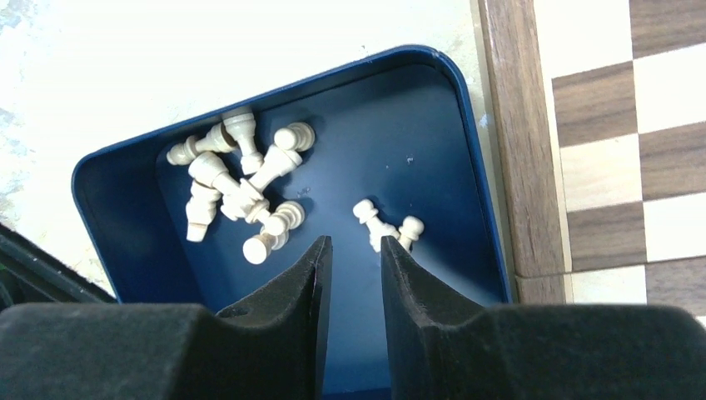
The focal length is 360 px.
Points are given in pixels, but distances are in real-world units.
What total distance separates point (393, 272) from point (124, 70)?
209 mm

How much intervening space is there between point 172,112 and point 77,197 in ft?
0.236

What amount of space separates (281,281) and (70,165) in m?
0.224

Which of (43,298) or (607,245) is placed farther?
(43,298)

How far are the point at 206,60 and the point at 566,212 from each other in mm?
201

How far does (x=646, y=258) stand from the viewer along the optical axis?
0.160 m

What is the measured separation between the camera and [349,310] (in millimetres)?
220

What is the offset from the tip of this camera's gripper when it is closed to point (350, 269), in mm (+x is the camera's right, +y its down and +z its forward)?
(-4, 22, 63)

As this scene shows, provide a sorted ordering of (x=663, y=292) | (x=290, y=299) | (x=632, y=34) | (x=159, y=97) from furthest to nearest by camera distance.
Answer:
1. (x=159, y=97)
2. (x=663, y=292)
3. (x=632, y=34)
4. (x=290, y=299)

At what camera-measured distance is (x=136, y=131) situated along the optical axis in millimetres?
219

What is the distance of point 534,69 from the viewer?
5.93 inches

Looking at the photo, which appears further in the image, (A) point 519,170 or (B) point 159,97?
(B) point 159,97

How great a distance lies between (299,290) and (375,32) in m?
0.145

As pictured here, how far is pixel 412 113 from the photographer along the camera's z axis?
0.185 meters

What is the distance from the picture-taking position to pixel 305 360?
0.254 feet

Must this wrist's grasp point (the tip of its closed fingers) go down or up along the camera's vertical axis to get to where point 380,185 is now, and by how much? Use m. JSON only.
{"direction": "up", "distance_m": 0.026}

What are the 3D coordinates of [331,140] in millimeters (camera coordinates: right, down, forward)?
(-15, -35, 196)

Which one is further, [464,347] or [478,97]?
[478,97]

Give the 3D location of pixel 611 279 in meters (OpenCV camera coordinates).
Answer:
(0.116, 0.034, 0.165)

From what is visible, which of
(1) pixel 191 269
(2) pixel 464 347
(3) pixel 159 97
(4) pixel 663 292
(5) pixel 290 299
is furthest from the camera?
(1) pixel 191 269

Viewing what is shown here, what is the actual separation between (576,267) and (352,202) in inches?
4.51

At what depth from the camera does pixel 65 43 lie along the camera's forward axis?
0.214 metres

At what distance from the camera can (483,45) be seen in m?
0.157

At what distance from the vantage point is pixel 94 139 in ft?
0.743

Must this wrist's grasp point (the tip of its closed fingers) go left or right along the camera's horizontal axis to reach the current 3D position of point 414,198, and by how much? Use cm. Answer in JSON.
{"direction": "right", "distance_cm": 3.1}

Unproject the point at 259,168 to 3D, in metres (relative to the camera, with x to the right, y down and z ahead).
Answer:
(-0.053, -0.020, 0.192)

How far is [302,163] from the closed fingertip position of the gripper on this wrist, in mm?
72
